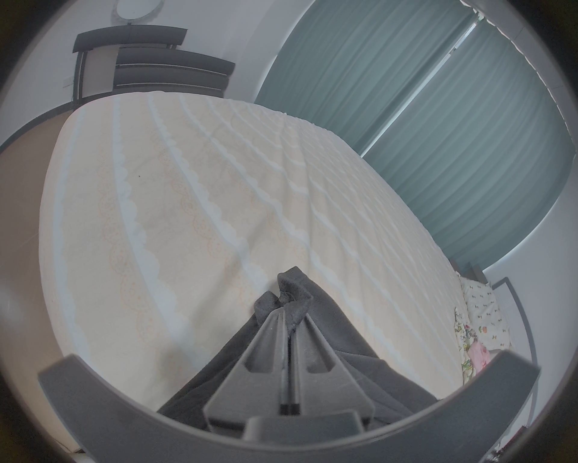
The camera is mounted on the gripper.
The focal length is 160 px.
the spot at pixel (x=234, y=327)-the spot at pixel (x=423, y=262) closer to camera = the spot at pixel (x=234, y=327)
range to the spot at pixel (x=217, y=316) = 10.2 cm
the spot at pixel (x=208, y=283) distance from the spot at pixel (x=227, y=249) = 3.6 cm
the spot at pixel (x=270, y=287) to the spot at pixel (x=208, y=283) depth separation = 2.6 cm
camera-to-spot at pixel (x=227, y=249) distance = 13.9 cm
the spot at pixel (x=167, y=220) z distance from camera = 12.2 cm
